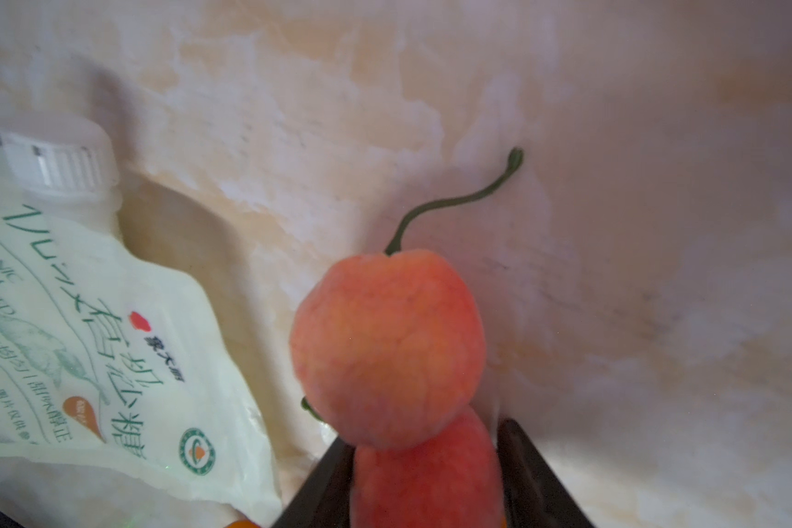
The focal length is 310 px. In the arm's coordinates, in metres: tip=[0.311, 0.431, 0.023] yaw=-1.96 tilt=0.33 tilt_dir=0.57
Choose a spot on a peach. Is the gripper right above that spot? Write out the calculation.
Peach: pixel (426, 492)
Spot straight below the gripper: (426, 439)
Error right in the picture ≈ 0.007 m
Error up in the picture ≈ 0.012 m (as if seen from straight overhead; perspective puts the point's pixel below the landing spot)
Picture right, in the arm's axes = (cos(yaw), sin(yaw)) = (cos(-1.96), sin(-1.96)) = (-0.379, -0.925)
Picture up, in the arm's axes = (-sin(yaw), cos(yaw)) = (0.925, -0.379)
Move = error right × picture right + error up × picture up = 0.007 × (-0.379, -0.925) + 0.012 × (0.925, -0.379) = (0.008, -0.011) m
Goal = tip + move = (0.311, 0.431) + (0.008, -0.011) = (0.319, 0.420) m
Distance to move = √(0.008² + (-0.011)²) = 0.014 m
Lined up (within 0.02 m)? 0.014 < 0.02, so yes
